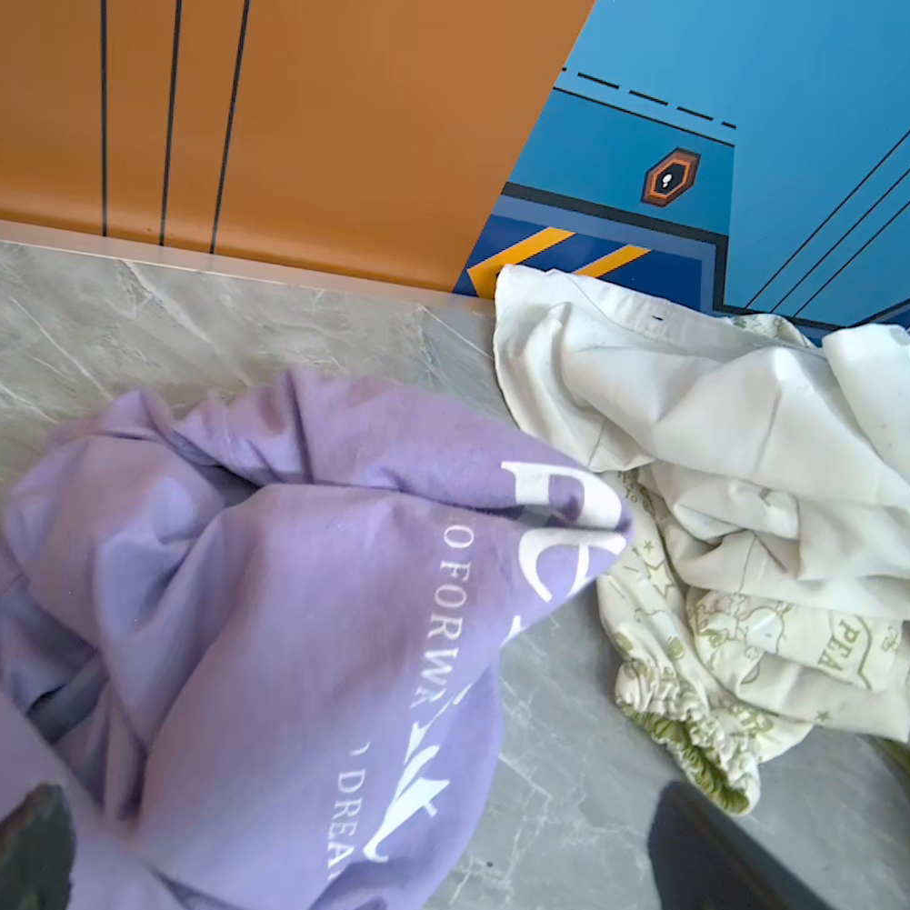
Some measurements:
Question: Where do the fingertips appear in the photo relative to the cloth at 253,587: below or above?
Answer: below

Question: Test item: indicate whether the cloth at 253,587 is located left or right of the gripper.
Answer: left

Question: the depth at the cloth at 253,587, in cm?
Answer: 18.5cm

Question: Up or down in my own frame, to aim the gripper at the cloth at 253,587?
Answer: down

